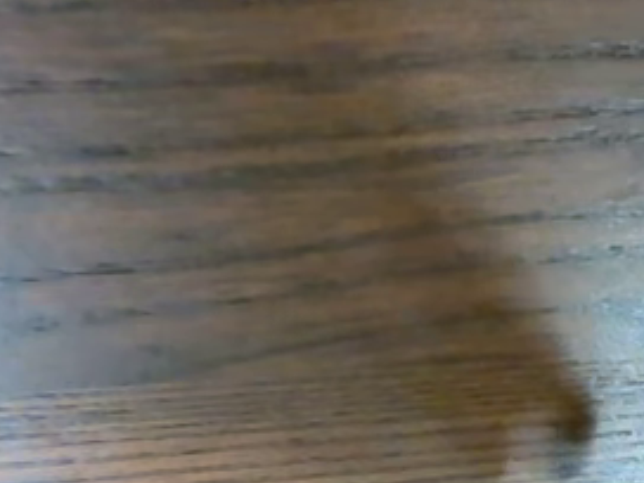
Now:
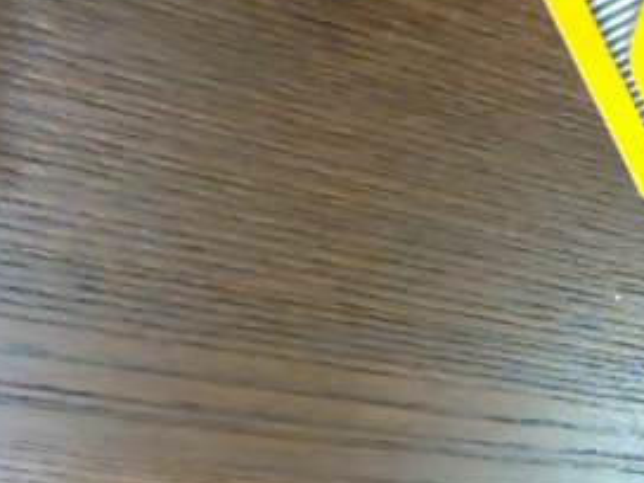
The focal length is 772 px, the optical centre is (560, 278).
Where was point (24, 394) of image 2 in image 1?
out of view
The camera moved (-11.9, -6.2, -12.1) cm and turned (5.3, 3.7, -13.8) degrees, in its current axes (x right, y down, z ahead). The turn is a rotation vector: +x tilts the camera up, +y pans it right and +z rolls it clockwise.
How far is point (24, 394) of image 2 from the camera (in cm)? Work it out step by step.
Match in image 1: out of view, so can't triangulate
Depth ≈ 13.3 cm
